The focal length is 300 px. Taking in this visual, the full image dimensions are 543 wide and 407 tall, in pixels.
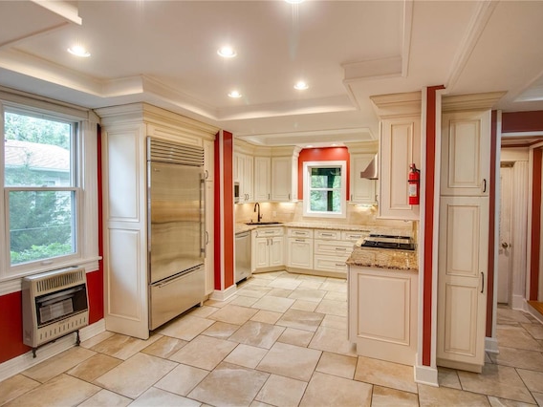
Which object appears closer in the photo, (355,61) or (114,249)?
(355,61)

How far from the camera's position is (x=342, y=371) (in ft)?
8.66

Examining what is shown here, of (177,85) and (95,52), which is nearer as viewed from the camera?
(95,52)

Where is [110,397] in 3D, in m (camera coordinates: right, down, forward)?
(-1.24, 1.50, 2.31)

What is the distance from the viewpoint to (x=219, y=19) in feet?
5.82

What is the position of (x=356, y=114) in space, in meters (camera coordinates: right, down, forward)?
(0.96, -1.01, 3.32)

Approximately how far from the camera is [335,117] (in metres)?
3.45

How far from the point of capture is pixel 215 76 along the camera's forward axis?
2690mm

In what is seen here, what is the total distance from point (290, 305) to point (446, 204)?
2492mm

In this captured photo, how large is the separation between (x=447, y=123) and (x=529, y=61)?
0.77 m

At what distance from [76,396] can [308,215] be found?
468cm

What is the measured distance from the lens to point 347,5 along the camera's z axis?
1611mm

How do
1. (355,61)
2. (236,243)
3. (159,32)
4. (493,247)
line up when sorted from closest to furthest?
(159,32), (355,61), (493,247), (236,243)

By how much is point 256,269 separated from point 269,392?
335cm

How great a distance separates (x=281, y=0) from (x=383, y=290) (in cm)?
249

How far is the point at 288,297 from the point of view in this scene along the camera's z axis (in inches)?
176

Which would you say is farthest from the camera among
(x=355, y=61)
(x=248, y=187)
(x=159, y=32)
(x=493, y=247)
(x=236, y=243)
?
(x=248, y=187)

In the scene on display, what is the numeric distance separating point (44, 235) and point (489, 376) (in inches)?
169

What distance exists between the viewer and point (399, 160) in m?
2.79

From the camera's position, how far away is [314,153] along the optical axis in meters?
6.17

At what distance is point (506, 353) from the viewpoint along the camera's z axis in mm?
2909

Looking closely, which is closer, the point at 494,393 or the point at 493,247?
the point at 494,393

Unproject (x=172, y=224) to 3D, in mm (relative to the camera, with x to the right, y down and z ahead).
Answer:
(-1155, 252, 3495)
